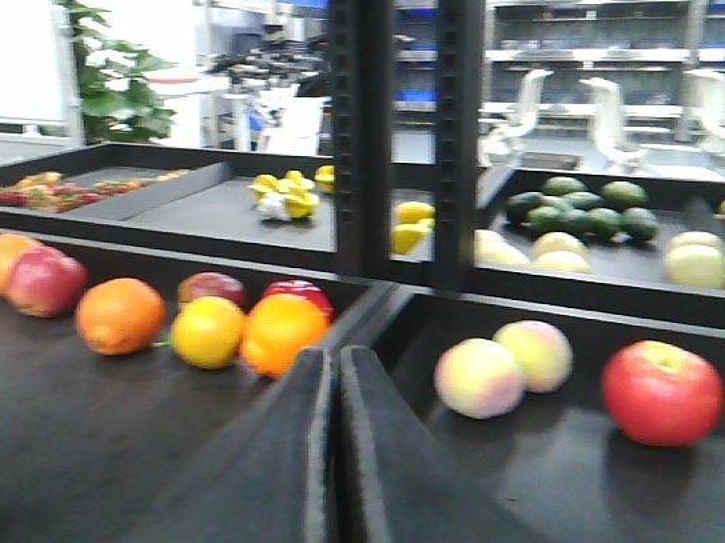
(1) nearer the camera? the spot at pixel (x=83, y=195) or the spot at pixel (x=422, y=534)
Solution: Pretty sure it's the spot at pixel (x=422, y=534).
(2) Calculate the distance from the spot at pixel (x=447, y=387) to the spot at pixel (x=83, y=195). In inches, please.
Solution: About 44.6 inches apart.
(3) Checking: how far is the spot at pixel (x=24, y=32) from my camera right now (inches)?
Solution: 69.4 inches.
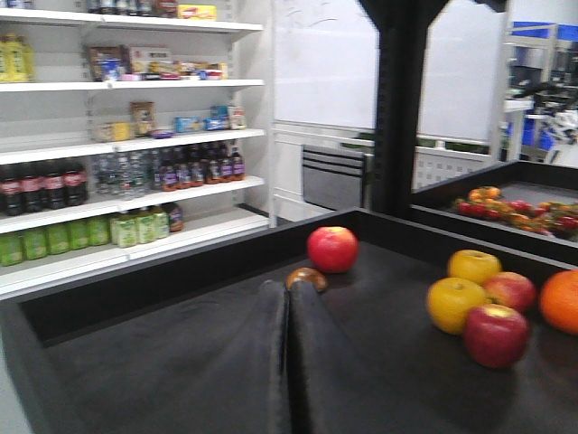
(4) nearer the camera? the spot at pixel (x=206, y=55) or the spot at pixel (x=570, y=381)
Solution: Pretty sure it's the spot at pixel (x=570, y=381).
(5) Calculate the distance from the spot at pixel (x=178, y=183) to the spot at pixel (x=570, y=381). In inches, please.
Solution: About 86.4 inches apart.
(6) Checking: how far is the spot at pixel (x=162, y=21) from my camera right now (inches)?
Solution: 87.8 inches.
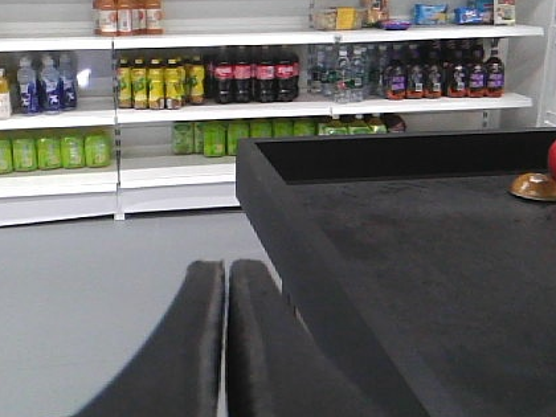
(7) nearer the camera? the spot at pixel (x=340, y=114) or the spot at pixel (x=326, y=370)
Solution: Pretty sure it's the spot at pixel (x=326, y=370).
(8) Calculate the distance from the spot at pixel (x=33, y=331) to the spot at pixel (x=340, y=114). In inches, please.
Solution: About 59.2 inches apart.
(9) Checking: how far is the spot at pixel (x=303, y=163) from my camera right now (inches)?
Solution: 41.4 inches.
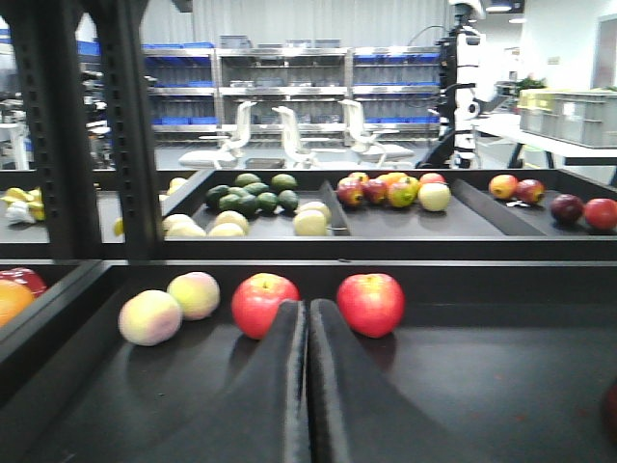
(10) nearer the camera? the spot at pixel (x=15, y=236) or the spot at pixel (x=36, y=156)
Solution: Pretty sure it's the spot at pixel (x=36, y=156).
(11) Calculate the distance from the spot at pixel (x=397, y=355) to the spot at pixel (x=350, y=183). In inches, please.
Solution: About 30.5 inches apart.
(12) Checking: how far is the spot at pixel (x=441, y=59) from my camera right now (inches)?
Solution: 92.8 inches.
